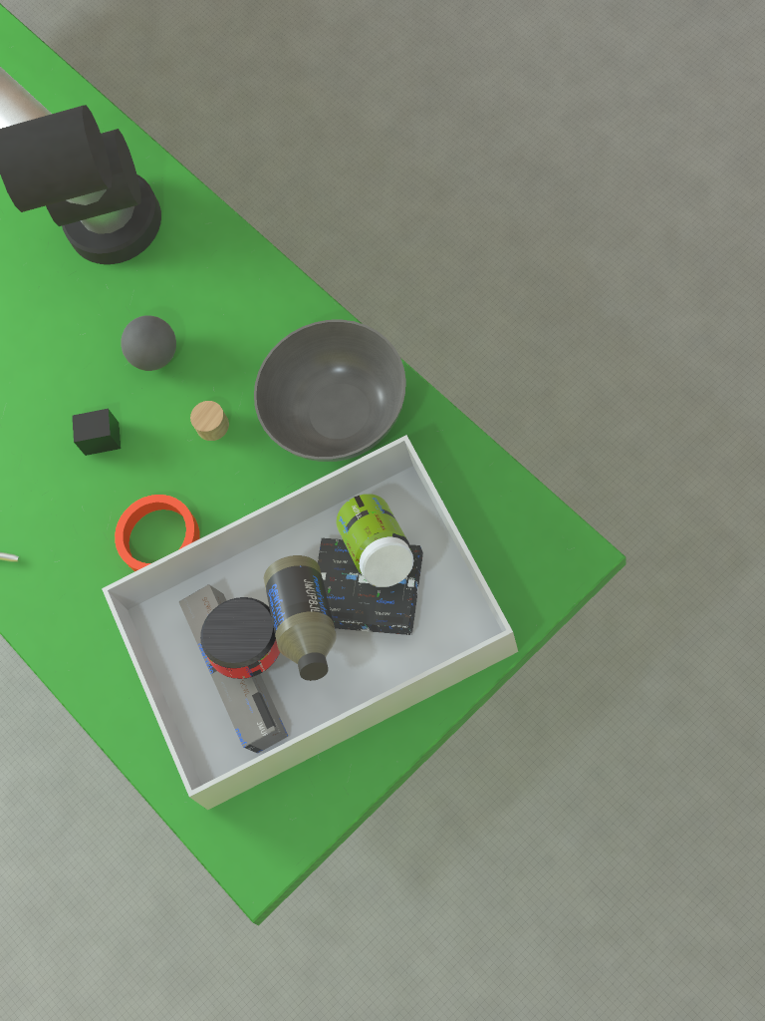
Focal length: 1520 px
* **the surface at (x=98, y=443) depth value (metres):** 1.82
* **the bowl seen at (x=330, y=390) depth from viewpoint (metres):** 1.82
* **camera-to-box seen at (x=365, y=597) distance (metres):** 1.69
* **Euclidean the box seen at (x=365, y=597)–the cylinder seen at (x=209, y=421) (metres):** 0.30
